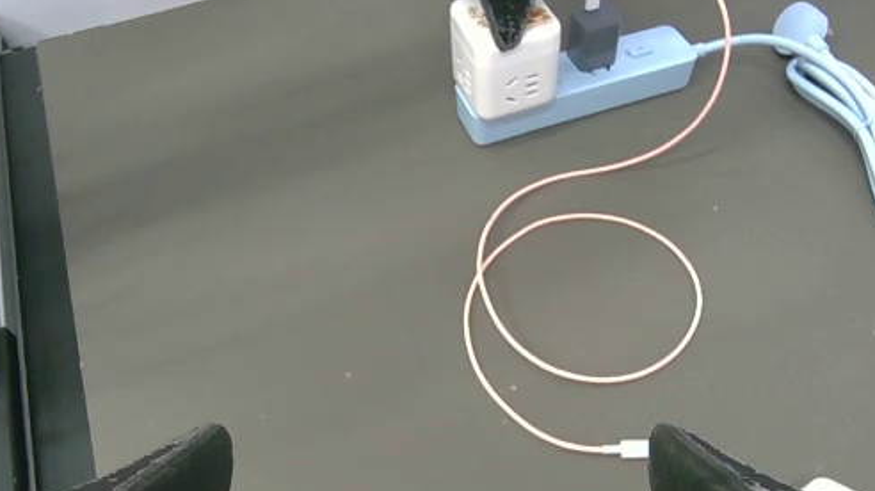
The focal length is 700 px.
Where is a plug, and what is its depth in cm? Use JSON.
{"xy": [502, 82], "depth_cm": 43.7}
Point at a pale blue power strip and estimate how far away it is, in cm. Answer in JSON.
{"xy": [657, 61], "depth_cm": 48.9}
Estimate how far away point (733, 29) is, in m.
0.551
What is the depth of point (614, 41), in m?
0.471
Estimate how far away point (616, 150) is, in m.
0.482
